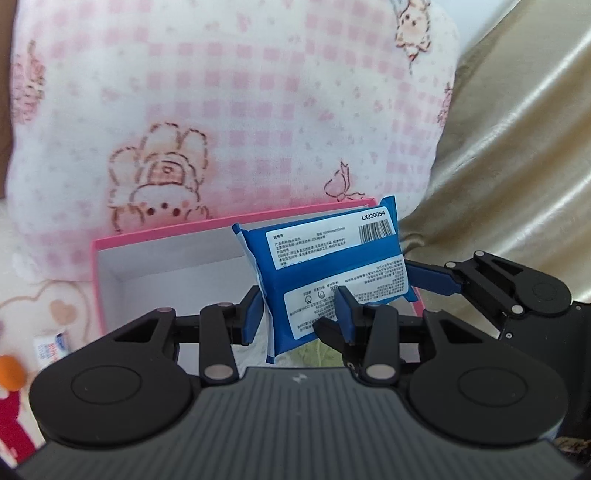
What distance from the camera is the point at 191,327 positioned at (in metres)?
0.09

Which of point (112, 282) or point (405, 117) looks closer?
point (112, 282)

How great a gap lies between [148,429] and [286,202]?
278mm

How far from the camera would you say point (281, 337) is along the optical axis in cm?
14.4

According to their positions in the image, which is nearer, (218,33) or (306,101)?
(218,33)

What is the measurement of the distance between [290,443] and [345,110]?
1.012ft

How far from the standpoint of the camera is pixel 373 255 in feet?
0.58

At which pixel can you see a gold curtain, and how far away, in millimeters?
(517, 159), 463 millimeters

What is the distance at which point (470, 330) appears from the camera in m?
0.07

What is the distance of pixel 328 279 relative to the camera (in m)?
0.16

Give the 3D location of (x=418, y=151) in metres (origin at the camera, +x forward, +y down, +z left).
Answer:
(0.384, -0.117, -0.184)

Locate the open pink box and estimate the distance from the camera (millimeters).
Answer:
(97, 273), 162 millimeters

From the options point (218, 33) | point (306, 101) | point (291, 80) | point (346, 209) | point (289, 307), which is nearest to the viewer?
point (289, 307)

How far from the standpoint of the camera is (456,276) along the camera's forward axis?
0.16 meters

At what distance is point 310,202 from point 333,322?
0.641 ft

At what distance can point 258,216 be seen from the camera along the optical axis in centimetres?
24.3

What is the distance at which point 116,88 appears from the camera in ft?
0.56

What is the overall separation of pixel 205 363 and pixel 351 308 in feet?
0.22

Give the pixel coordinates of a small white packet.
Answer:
(50, 345)

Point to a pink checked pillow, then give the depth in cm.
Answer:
[229, 103], 23.1 cm

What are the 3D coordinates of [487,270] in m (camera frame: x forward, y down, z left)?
(0.152, 0.029, -0.127)

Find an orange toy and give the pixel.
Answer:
(11,371)
